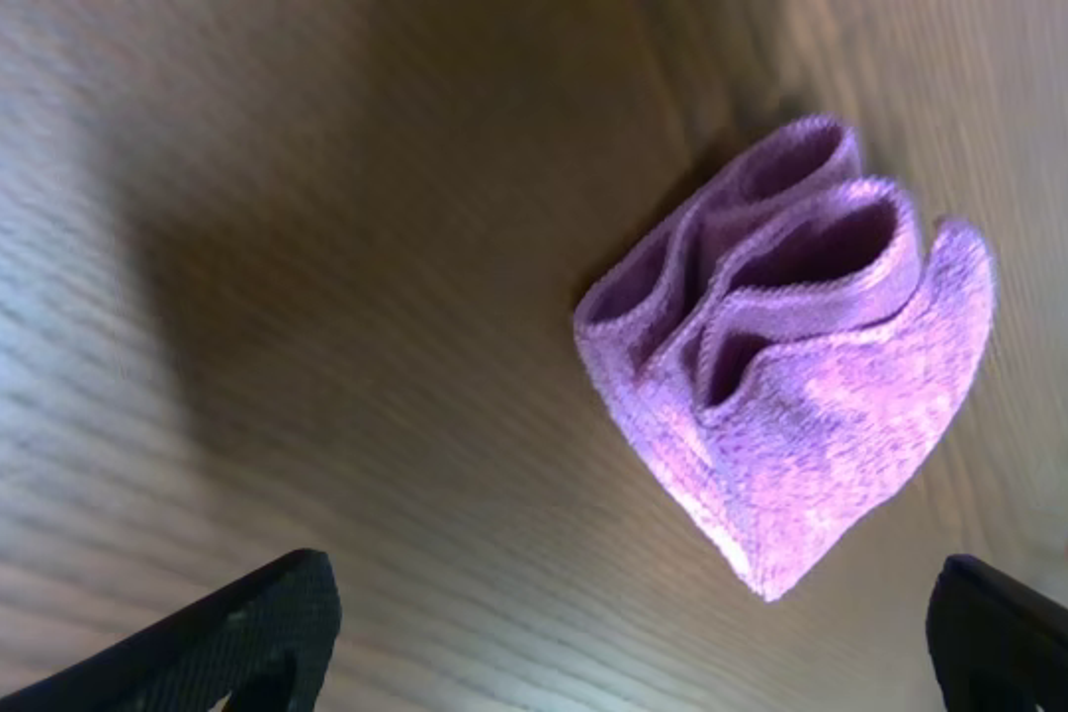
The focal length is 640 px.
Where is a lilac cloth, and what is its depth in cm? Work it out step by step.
Position in the image: (782, 345)
Edges: (654, 471), (919, 230)
Apparent span = √((919 - 654)² + (471 - 230)²) = 358 px
True span ≈ 9.9 cm
Depth = focal length × true span / apparent span = 640 × 9.9 / 358 = 17.7 cm
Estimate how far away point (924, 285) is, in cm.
16.4
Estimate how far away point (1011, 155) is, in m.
0.291
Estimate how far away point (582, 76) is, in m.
0.155
